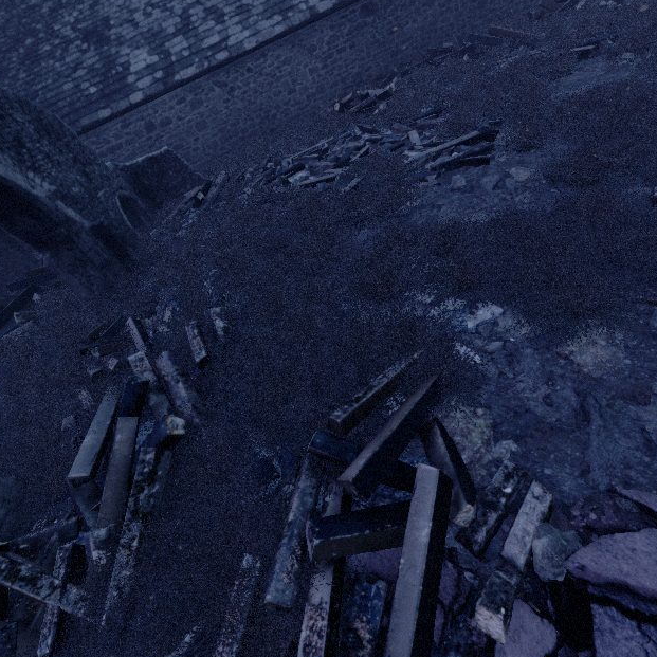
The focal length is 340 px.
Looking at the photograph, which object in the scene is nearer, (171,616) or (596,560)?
(596,560)

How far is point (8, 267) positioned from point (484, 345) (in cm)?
1186

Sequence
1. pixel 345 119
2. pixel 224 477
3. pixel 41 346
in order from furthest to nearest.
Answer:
pixel 345 119, pixel 41 346, pixel 224 477

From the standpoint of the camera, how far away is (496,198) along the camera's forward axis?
5350 millimetres

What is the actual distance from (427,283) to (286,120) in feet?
37.2

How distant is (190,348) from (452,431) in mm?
3607

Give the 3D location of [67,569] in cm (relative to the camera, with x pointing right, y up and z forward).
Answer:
(-233, -215, 301)

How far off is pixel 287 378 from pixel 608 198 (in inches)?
174

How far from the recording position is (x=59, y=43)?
11.0m

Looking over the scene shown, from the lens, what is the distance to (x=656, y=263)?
3508 millimetres

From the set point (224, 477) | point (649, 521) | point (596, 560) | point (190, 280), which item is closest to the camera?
point (596, 560)

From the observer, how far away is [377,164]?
726 centimetres

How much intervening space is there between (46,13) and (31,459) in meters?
15.1

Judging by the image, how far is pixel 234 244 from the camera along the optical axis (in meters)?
6.50

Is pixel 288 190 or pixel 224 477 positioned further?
pixel 288 190

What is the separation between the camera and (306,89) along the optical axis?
12.1 meters

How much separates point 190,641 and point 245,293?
13.5 ft

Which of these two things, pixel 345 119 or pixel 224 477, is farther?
pixel 345 119

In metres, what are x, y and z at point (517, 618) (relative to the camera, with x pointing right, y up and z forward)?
(1.13, -1.74, 2.05)

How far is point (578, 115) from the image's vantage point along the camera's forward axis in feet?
19.1

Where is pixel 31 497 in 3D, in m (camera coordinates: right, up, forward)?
(-3.43, -1.95, 3.89)

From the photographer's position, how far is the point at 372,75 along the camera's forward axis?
12.5 metres

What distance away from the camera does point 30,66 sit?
1099cm
